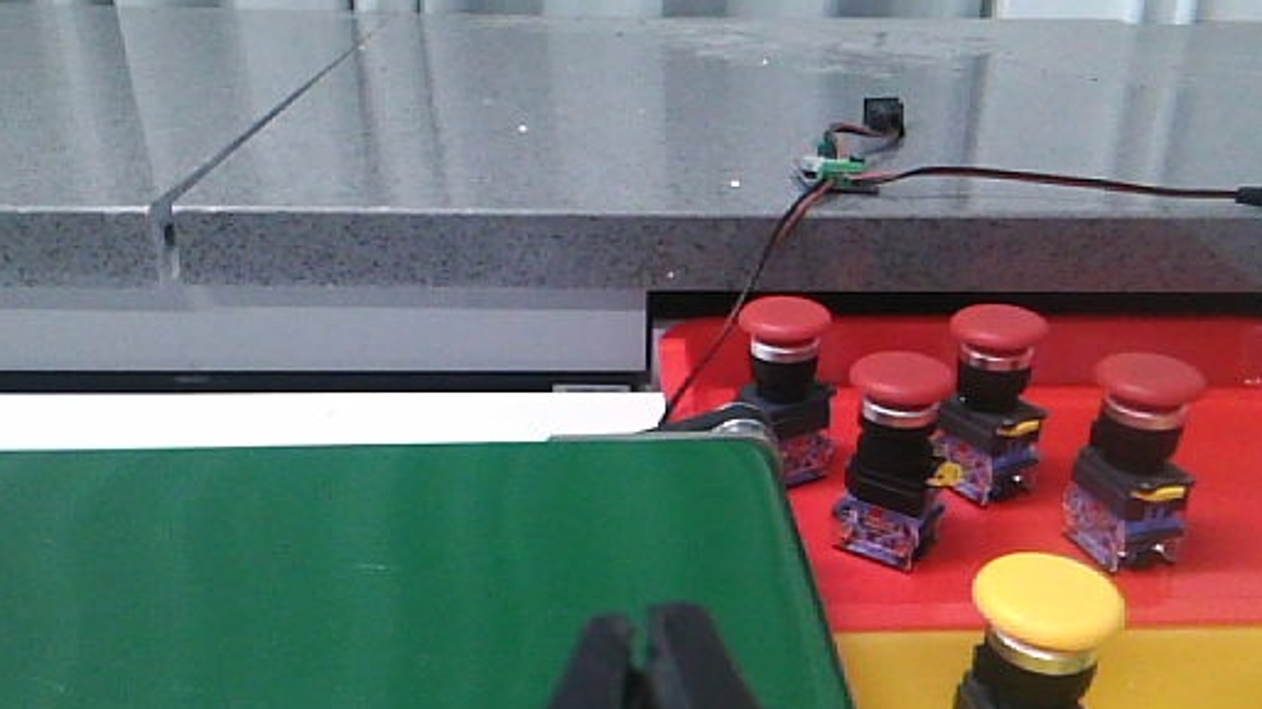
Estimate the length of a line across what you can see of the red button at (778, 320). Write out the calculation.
Physical span ≈ 3.5 cm
Opposite edges: (740, 320), (828, 320)
Span in pixels = 828 − 740 = 88 px
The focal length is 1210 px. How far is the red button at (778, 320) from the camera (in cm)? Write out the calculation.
Distance = focal length × physical span / span in pixels = 1210 × 3.5 / 88 = 48.1 cm
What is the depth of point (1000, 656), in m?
0.320
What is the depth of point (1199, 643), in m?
0.379
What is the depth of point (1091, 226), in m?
0.561
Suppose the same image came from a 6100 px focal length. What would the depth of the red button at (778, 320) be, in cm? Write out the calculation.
Distance = focal length × physical span / span in pixels = 6100 × 3.5 / 88 = 242.6 cm
